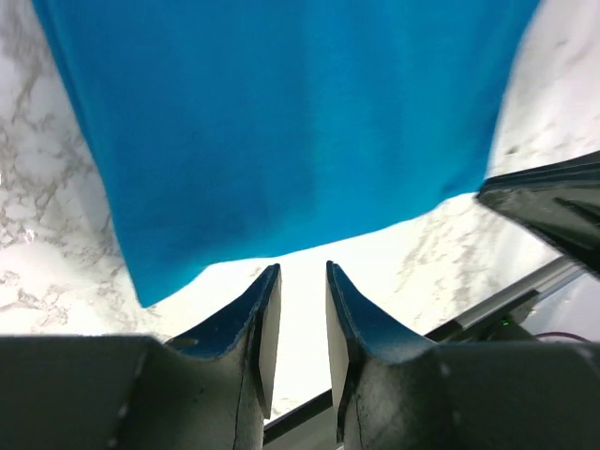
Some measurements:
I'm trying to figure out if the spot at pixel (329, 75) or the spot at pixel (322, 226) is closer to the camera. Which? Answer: spot at pixel (329, 75)
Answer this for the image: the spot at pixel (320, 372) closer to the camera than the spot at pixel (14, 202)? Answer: No
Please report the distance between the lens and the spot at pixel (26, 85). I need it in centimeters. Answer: 12.5
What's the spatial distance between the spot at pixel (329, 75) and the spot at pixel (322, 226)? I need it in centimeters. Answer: 8.9
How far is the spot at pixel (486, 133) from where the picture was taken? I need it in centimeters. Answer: 25.2
